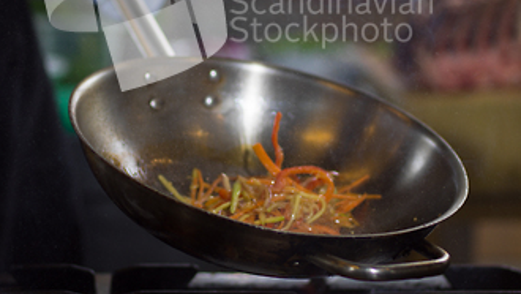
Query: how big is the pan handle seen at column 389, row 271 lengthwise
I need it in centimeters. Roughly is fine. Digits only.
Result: 10
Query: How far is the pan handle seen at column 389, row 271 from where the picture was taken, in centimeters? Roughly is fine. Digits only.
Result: 83
